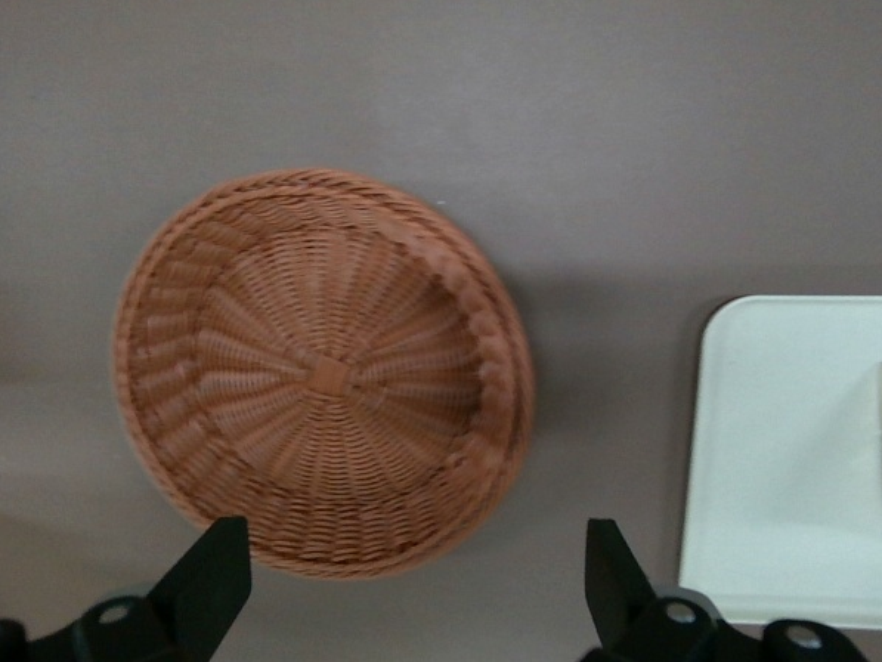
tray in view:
True
